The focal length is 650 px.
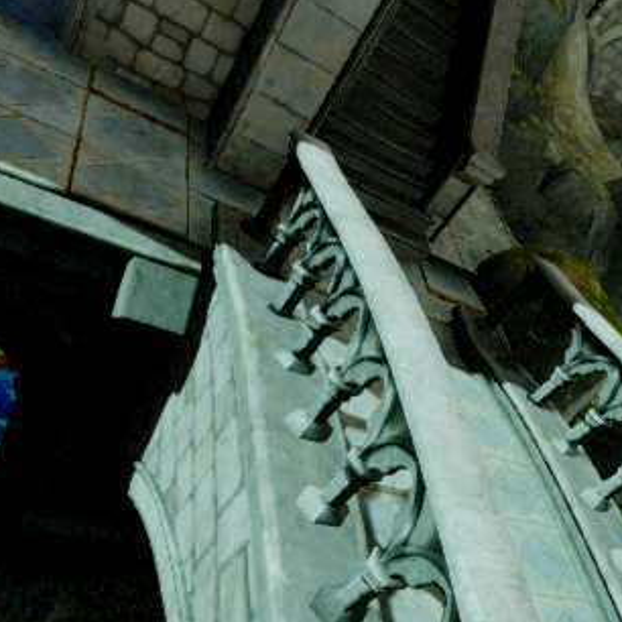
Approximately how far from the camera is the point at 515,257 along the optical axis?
9103mm

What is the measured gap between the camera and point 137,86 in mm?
8114

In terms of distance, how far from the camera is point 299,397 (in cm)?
468

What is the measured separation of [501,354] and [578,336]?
1.26 meters

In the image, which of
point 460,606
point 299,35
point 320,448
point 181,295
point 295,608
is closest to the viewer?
point 460,606

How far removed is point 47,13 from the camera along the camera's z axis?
27.0ft

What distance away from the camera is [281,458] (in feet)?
13.4

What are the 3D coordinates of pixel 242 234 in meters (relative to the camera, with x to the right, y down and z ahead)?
(-0.61, -0.67, 6.56)

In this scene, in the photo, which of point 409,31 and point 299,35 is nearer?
point 299,35

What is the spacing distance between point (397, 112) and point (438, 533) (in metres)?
7.08

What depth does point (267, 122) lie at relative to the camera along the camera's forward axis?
7.44 meters

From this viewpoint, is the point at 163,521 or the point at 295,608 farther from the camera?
the point at 163,521

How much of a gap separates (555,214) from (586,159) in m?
3.90

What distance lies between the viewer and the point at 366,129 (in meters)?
8.60

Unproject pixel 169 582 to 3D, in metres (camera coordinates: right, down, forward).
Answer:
(-1.13, 2.22, 5.13)

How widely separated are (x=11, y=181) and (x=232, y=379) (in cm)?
247

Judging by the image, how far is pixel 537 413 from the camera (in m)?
6.53

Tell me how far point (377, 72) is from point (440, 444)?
272 inches

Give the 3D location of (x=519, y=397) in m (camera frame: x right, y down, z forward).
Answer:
(2.23, 0.94, 6.64)

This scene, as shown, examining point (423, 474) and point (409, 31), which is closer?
point (423, 474)

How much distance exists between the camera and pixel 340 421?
15.5 feet

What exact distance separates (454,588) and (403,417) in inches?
44.1

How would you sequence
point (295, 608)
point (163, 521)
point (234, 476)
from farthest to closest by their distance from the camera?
1. point (163, 521)
2. point (234, 476)
3. point (295, 608)
